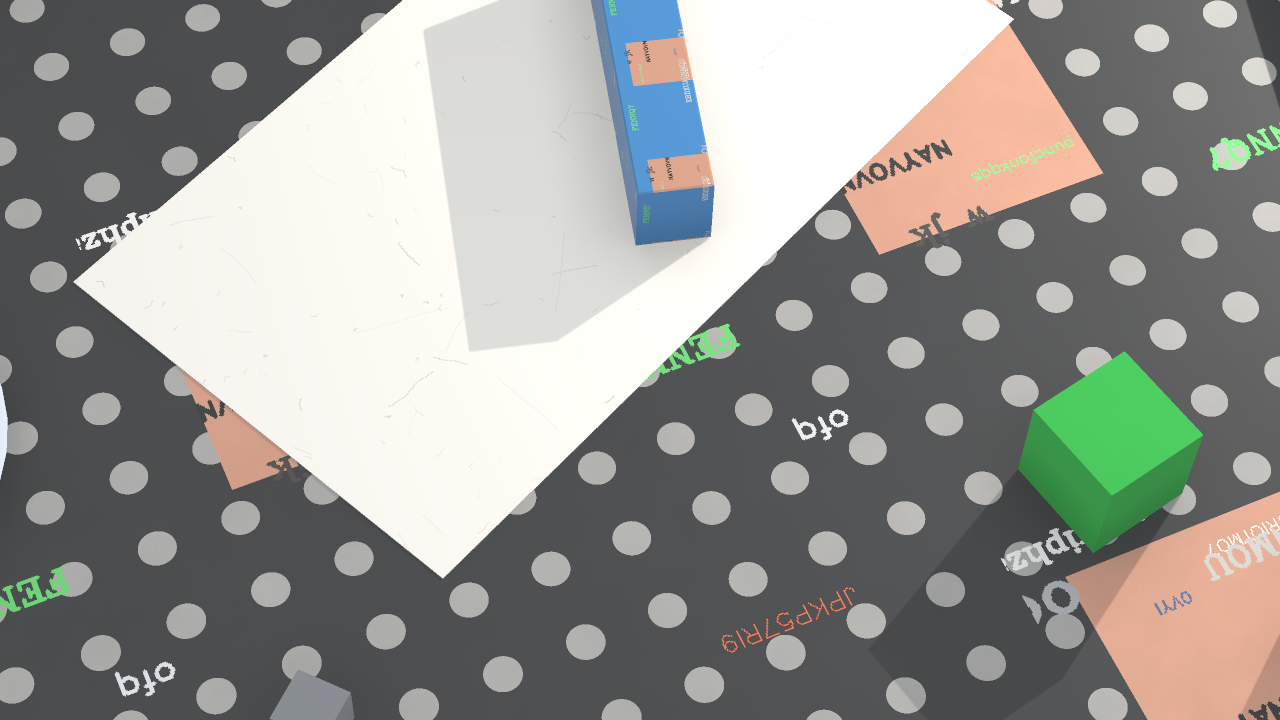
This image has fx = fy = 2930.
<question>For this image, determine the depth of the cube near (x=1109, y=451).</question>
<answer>134 cm.</answer>
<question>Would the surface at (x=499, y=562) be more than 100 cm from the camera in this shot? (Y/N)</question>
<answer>Y.</answer>
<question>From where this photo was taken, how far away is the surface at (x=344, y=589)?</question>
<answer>136 cm.</answer>
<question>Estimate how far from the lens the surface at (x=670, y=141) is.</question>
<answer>144 cm.</answer>
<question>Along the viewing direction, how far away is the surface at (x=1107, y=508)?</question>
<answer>134 cm.</answer>
